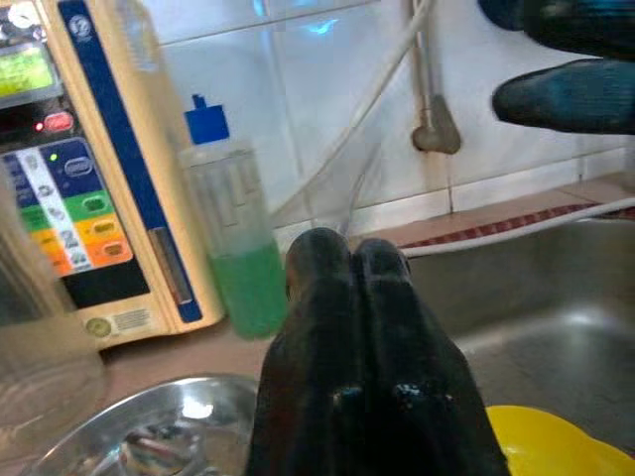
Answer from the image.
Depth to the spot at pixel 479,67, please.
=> roughly 49.2 centimeters
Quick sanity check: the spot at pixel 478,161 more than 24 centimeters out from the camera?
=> yes
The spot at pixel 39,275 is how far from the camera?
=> roughly 29.3 centimeters
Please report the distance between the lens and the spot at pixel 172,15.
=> roughly 43.6 centimeters
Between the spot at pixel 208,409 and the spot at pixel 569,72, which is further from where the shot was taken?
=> the spot at pixel 208,409
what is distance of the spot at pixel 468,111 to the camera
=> roughly 50.6 centimeters
